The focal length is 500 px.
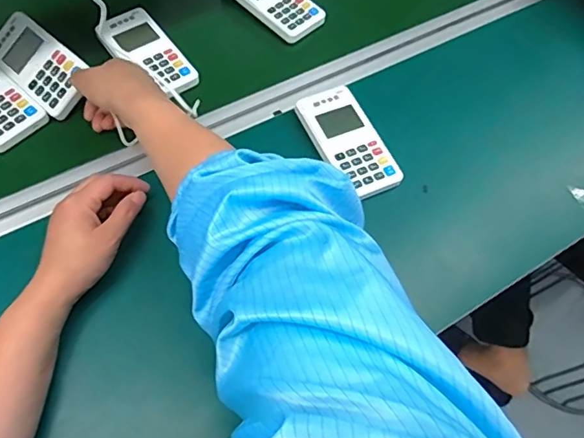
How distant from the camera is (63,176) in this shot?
0.53m

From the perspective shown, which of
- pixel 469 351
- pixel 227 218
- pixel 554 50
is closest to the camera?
pixel 227 218

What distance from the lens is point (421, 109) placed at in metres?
0.67

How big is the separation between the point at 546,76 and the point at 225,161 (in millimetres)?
621

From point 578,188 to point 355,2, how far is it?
1014 millimetres

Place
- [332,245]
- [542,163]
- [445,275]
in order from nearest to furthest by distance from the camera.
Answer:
[332,245] < [445,275] < [542,163]

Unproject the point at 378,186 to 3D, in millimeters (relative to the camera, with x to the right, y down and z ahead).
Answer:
(93, -36, 562)

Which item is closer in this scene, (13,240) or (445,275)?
(13,240)

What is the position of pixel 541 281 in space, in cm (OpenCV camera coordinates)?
(61.6, 15.4, 130.2)

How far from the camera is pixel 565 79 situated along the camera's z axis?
772 mm

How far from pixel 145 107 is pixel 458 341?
113.9cm

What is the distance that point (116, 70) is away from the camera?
498mm

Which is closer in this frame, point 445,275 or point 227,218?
point 227,218

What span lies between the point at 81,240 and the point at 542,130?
0.61 metres

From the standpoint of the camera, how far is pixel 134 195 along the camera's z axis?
0.48 metres

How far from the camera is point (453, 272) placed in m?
0.55

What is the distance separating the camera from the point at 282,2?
0.69 meters

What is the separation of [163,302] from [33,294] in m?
0.12

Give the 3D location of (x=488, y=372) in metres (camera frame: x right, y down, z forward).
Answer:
(0.476, 0.373, 1.271)

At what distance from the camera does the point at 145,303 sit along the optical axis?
47.6 cm

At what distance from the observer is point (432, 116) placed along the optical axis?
2.207ft

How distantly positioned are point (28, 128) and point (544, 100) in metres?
0.69

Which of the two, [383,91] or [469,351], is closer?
[383,91]
